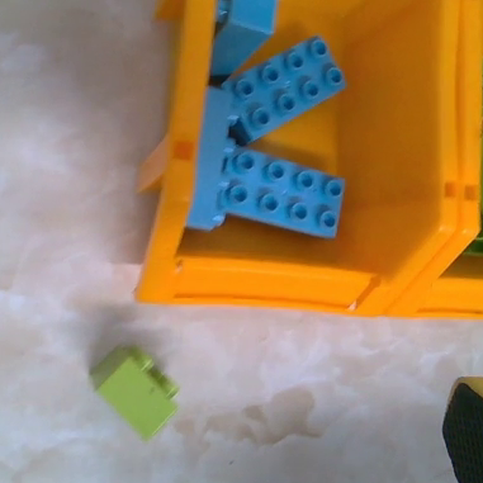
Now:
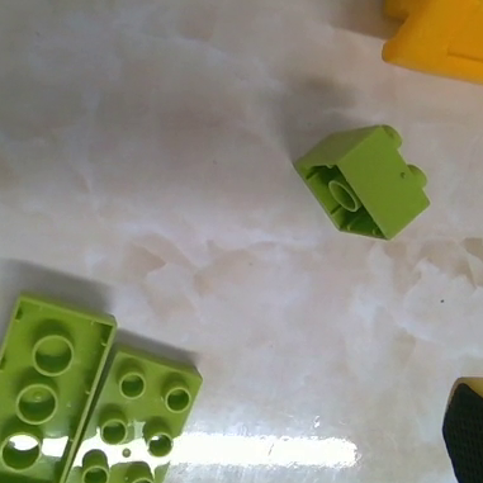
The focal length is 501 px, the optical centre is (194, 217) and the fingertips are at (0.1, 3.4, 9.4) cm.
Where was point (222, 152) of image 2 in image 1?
[28, 373]
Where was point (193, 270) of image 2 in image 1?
[10, 472]
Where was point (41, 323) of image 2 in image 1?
out of view
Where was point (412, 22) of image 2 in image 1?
[142, 277]
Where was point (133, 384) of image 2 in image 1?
out of view
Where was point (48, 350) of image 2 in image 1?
out of view
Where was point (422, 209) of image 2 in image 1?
[171, 413]
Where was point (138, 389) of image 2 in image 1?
out of view
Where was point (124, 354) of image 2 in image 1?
out of view
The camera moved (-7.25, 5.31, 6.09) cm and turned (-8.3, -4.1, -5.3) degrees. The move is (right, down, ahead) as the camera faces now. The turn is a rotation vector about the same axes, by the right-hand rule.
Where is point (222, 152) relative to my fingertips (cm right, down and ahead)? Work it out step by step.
In image 1: (28, 373)
Lens distortion: small
With the camera's turn undone = (28, 373) rotated by (8.3, 4.1, 5.3) degrees = (62, 281)
Parallax in x = 62 - 222 = -160 px
Pixels from centre = 62 - 194 = -132 px
Depth = (focal length · move right - pixels from centre · move ahead) / parallax = (501 · (-7.25) - (-132) · 6.09) / (-160) = (-3632.25 - (-803.88)) / (-160) = -2828.37 / (-160) = 17.7 cm
Right of the camera = (x - centre x) · depth / focal length = (222 - 194) · 17.7 / 501 = 1.0 cm
Down from the camera = (y - centre y) · depth / focal length = (152 - 217) · 17.7 / 501 = -2.3 cm
From the fingertips = (right, down, depth) - fingertips = (1.0, -2.3, 17.7) - (0.1, 3.4, 9.4) = (0.9, -5.7, 8.3) cm
Between the fingers? no
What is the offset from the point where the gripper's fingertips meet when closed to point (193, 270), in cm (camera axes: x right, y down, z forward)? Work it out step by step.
In image 1: (10, 472)
Lens distortion: small
With the camera's turn undone = (10, 472) rotated by (8.3, 4.1, 5.3) degrees = (41, 367)
Parallax in x = 41 - 193 = -152 px
Pixels from centre = 41 - 194 = -153 px
Depth = (focal length · move right - pixels from centre · move ahead) / parallax = (501 · (-7.25) - (-153) · 6.09) / (-152) = (-3632.25 - (-931.77)) / (-152) = -2700.48 / (-152) = 17.8 cm
Right of the camera = (x - centre x) · depth / focal length = (193 - 194) · 17.8 / 501 = 0.0 cm
Down from the camera = (y - centre y) · depth / focal length = (270 - 217) · 17.8 / 501 = 1.9 cm
From the fingertips = (right, down, depth) - fingertips = (0.0, 1.9, 17.8) - (0.1, 3.4, 9.4) = (-0.1, -1.5, 8.4) cm
Between the fingers? no
